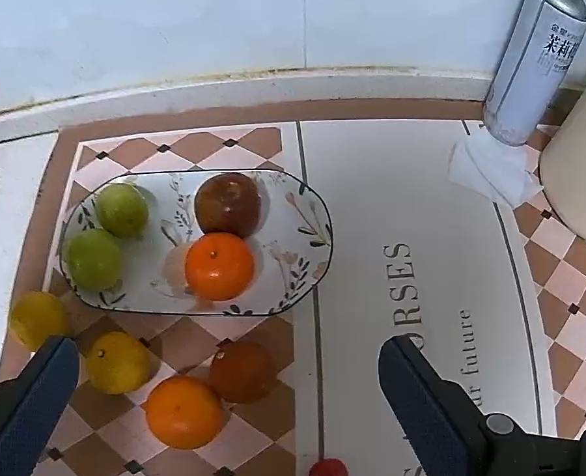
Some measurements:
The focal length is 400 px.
<question>Report the depth value at point <81, 23>. Give it in metres. Answer in JSON.</question>
<answer>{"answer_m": 0.36}</answer>
<question>camera to point <448, 138> distance pls
Give it in metres. Answer in JSON.</question>
<answer>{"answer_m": 0.48}</answer>
<question>camera to point <105, 392> distance pls
Give it in metres. Answer in JSON.</question>
<answer>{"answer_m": 0.30}</answer>
<question>Check whether the distance from the camera to point <131, 386> exceeds 0.2 meters. Answer in JSON.</question>
<answer>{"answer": true}</answer>
